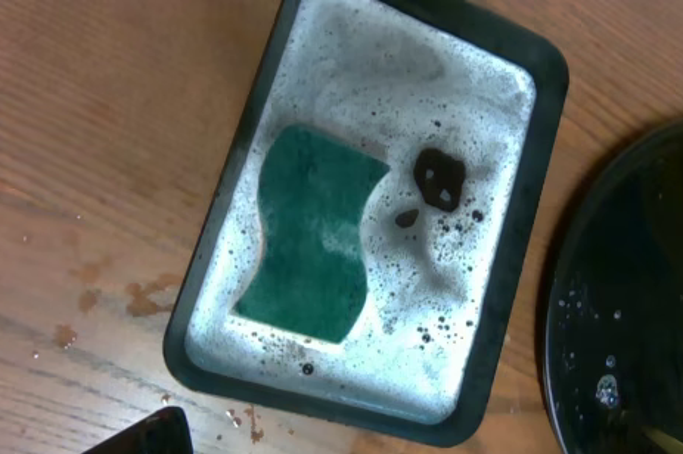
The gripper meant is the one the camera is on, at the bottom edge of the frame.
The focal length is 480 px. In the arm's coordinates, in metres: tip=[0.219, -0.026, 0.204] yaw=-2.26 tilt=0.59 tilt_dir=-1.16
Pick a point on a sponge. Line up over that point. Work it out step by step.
Sponge: at (307, 227)
Where the gripper would land: (294, 341)
Offset right in the picture ≈ 0.003 m
Offset up in the picture ≈ 0.067 m
Picture right, in the arm's axes = (cos(yaw), sin(yaw)) = (cos(-2.26), sin(-2.26)) = (-0.636, -0.772)
Picture up, in the arm's axes = (-sin(yaw), cos(yaw)) = (0.772, -0.636)
Move = offset right × picture right + offset up × picture up = 0.003 × (-0.636, -0.772) + 0.067 × (0.772, -0.636) = (0.050, -0.045) m
Target = tip + move = (0.219, -0.026) + (0.050, -0.045) = (0.269, -0.071) m
Length of the move = √(0.050² + (-0.045)²) = 0.067 m
Lined up to begin with (within 0.02 m)? 0.067 ≥ 0.02, so no
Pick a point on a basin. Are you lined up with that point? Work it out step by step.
Basin: at (326, 409)
Where the gripper would land: (294, 341)
Offset right in the picture ≈ 0.019 m
Offset up in the picture ≈ -0.040 m
Picture right, in the arm's axes = (cos(yaw), sin(yaw)) = (cos(-2.26), sin(-2.26)) = (-0.636, -0.772)
Picture up, in the arm's axes = (-sin(yaw), cos(yaw)) = (0.772, -0.636)
Move = offset right × picture right + offset up × picture up = 0.019 × (-0.636, -0.772) + (-0.040) × (0.772, -0.636) = (-0.043, 0.011) m
Target = tip + move = (0.219, -0.026) + (-0.043, 0.011) = (0.176, -0.015) m
Length of the move = √((-0.043)² + 0.011²) = 0.044 m
Lined up (within 0.02 m)? 0.044 ≥ 0.02, so no
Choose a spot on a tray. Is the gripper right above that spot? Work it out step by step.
Tray: at (584, 370)
Where the gripper would land: (294, 341)
Offset right in the picture ≈ 0.208 m
Offset up in the picture ≈ -0.024 m
Picture right, in the arm's axes = (cos(yaw), sin(yaw)) = (cos(-2.26), sin(-2.26)) = (-0.636, -0.772)
Picture up, in the arm's axes = (-sin(yaw), cos(yaw)) = (0.772, -0.636)
Move = offset right × picture right + offset up × picture up = 0.208 × (-0.636, -0.772) + (-0.024) × (0.772, -0.636) = (-0.151, -0.145) m
Target = tip + move = (0.219, -0.026) + (-0.151, -0.145) = (0.068, -0.171) m
Length of the move = √((-0.151)² + (-0.145)²) = 0.209 m
Lined up (within 0.02 m)? 0.209 ≥ 0.02, so no
